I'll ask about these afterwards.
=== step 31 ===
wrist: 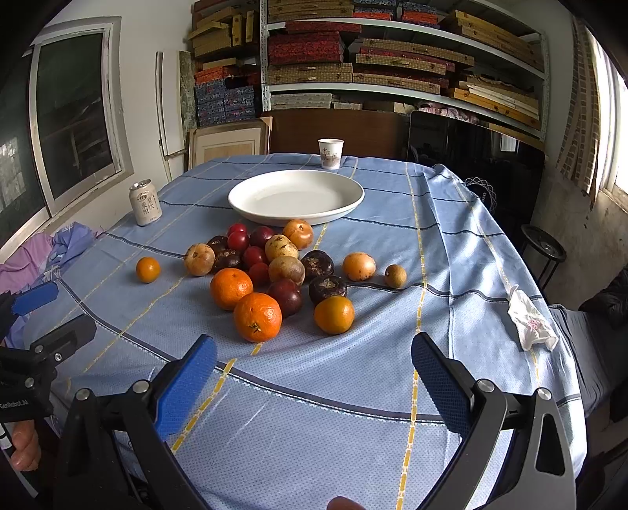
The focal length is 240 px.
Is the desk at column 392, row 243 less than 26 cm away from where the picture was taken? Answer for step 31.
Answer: no
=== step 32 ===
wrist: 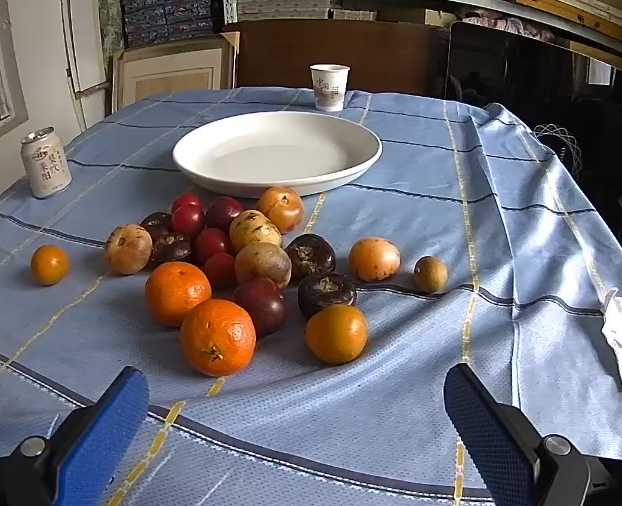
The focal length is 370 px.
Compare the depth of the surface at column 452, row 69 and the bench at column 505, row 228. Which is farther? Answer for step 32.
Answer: the surface at column 452, row 69
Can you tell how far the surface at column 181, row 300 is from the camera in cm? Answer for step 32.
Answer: 23.3 cm
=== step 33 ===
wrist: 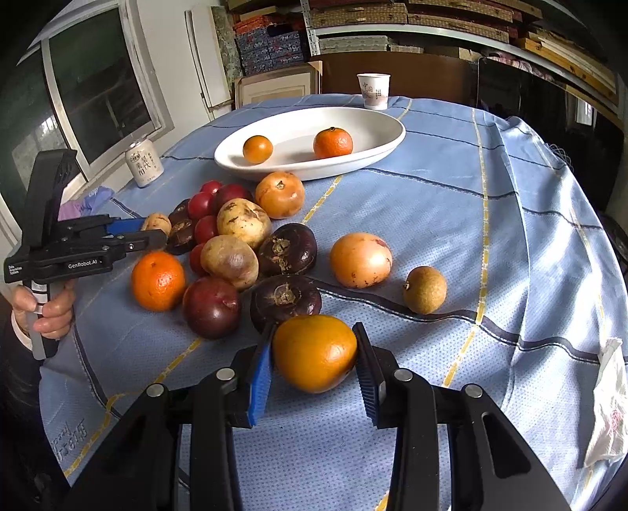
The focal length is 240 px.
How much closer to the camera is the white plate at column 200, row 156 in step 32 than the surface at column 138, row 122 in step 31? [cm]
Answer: 54.3 cm
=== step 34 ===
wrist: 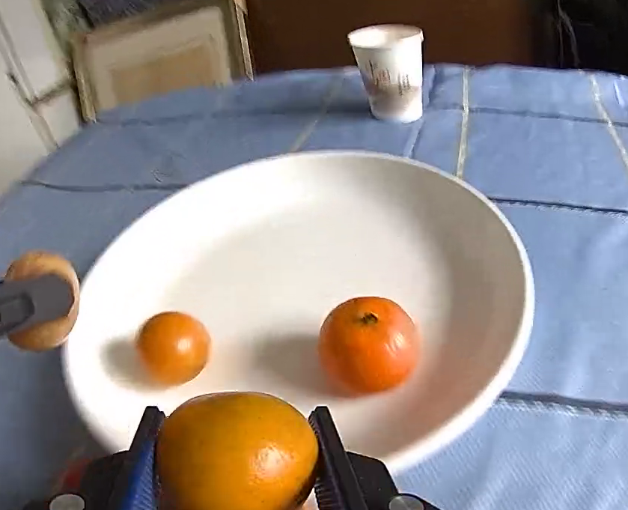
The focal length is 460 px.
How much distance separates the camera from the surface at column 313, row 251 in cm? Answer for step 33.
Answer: 16.8 cm
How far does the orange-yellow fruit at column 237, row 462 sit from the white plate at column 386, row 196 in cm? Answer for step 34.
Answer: 25.3 cm
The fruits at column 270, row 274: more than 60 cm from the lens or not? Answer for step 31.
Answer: no
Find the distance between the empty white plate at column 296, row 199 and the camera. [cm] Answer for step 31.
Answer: 48.2 cm
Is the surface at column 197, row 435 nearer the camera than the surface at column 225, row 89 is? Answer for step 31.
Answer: yes
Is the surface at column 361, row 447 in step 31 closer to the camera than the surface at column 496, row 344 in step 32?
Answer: yes
